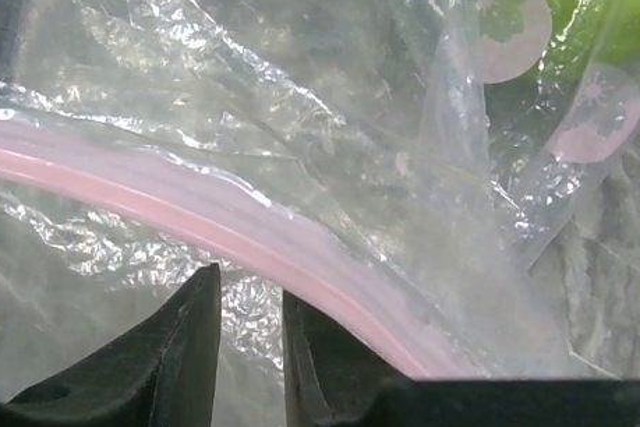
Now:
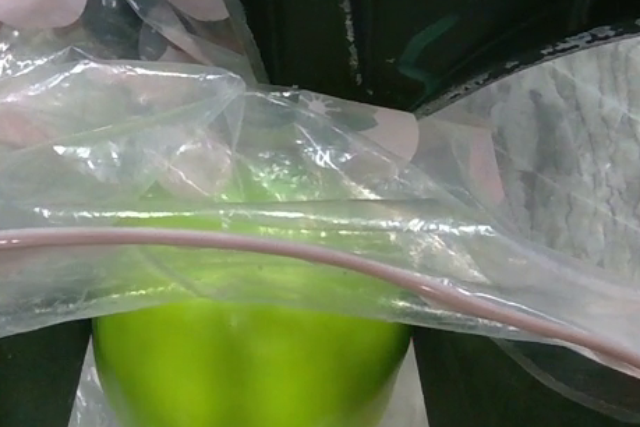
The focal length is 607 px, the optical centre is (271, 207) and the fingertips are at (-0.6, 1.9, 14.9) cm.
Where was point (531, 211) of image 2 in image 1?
[592, 277]
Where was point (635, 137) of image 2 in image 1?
out of view
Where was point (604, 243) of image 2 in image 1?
out of view
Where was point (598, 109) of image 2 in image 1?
out of view
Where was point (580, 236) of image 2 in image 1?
[638, 307]
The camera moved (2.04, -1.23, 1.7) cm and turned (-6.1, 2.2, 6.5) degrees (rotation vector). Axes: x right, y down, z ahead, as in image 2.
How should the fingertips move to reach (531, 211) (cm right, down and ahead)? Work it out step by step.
In image 1: (592, 277)
Lens distortion: small
Without the rotation = (592, 277) rotated by (6.1, -2.2, -6.5) degrees = (564, 177)
Shift in y = 177 - 211 = -34 px
Pixels from centre = 177 - 207 = -30 px
Depth = (focal length · move down - pixels from centre · move ahead) / shift = (607 · (-1.23) - (-30) · 1.7) / (-34) = (-746.61 - (-51)) / (-34) = -695.61 / (-34) = 20.5 cm
Right of the camera = (x - centre x) · depth / focal length = (531 - 271) · 20.5 / 607 = 8.8 cm
Down from the camera = (y - centre y) · depth / focal length = (211 - 207) · 20.5 / 607 = 0.1 cm
Offset = (right, down, depth) - fingertips = (8.8, 0.1, 20.5) - (-0.6, 1.9, 14.9) = (9.4, -1.8, 5.6) cm
Would the fingertips close on that exact spot? no
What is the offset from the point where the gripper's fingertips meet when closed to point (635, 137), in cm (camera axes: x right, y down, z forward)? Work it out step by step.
In image 1: out of view, so can't triangulate
Estimated depth ≈ 21.5 cm
Right of the camera = (x - centre x) · depth / focal length = (635 - 271) · 21.5 / 607 = 12.9 cm
Down from the camera = (y - centre y) · depth / focal length = (137 - 207) · 21.5 / 607 = -2.5 cm
Offset = (right, down, depth) - fingertips = (12.9, -2.5, 21.5) - (-0.6, 1.9, 14.9) = (13.5, -4.4, 6.6) cm
Would the fingertips close on that exact spot? no
